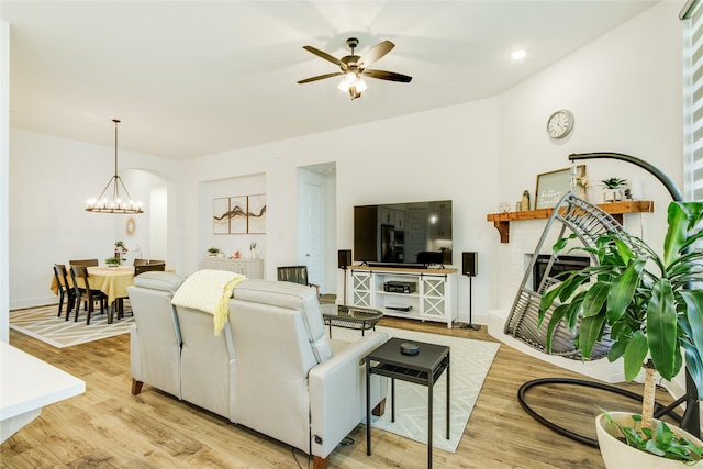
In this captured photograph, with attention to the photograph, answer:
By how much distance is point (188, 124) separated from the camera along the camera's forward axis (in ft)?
17.6

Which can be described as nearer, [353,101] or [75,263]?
[353,101]

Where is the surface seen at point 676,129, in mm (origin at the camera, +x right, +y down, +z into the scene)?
(2506, -814, 2518)

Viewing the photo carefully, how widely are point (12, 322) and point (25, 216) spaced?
2027 millimetres

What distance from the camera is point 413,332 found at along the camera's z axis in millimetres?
4145

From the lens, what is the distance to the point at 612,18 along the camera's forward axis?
286 centimetres

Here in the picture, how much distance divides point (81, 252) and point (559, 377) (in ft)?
26.0

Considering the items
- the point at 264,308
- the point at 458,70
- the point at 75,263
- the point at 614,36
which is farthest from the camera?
the point at 75,263

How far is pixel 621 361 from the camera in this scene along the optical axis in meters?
2.75

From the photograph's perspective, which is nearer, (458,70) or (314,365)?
(314,365)

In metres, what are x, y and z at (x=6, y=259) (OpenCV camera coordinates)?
(-2.82, 0.21, 2.66)

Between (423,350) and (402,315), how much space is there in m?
2.79

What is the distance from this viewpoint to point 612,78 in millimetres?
3035

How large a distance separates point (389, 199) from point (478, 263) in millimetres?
1651

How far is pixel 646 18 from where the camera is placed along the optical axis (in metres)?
2.74

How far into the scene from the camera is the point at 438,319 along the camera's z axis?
4.41 metres

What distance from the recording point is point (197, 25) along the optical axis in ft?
9.39

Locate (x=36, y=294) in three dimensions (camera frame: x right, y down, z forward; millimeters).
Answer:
(-5527, 1061, 5727)

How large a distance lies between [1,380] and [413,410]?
214 centimetres

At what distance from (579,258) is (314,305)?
10.1ft

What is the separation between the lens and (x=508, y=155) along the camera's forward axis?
13.8 feet

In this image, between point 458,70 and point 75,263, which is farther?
point 75,263

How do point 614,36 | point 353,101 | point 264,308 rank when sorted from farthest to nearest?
point 353,101 > point 614,36 > point 264,308
